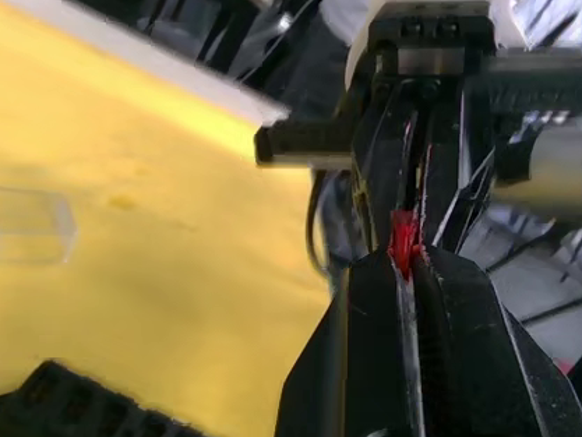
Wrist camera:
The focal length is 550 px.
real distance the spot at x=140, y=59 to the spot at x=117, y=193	0.266 meters
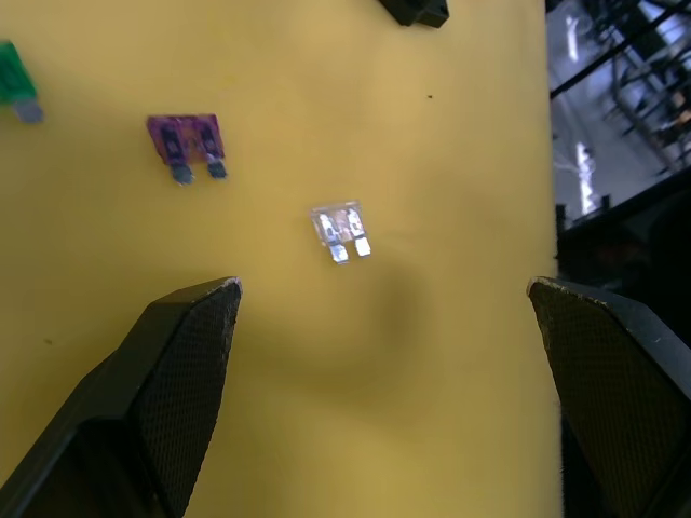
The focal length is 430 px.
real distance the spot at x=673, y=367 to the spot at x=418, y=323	0.078 meters
